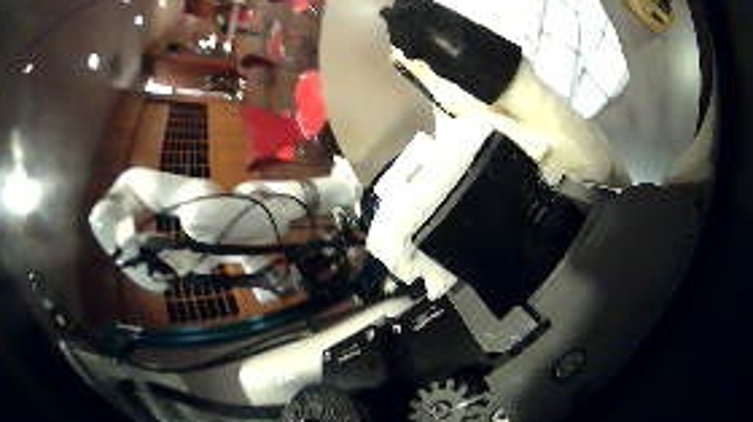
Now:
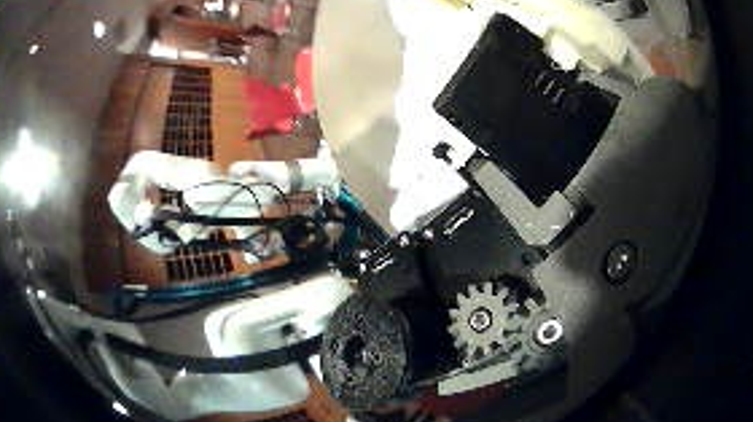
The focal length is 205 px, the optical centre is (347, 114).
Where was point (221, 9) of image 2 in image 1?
[215, 47]
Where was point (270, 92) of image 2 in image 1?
[270, 119]
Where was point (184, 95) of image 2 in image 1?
[180, 130]
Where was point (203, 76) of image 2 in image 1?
[198, 112]
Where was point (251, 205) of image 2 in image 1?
[261, 230]
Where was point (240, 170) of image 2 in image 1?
[246, 190]
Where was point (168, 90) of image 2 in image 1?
[164, 125]
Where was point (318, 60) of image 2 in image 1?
[326, 68]
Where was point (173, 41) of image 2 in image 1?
[168, 78]
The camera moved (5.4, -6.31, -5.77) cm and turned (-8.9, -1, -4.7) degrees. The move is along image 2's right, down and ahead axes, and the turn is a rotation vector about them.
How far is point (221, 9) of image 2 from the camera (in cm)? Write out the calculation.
Same point in image 1: (215, 47)
Lens distortion: too large to triangulate
Estimated depth ≈ 444.8 cm
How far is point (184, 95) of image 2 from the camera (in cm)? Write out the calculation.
Same point in image 1: (180, 130)
Lens distortion: too large to triangulate
Estimated depth ≈ 312.9 cm
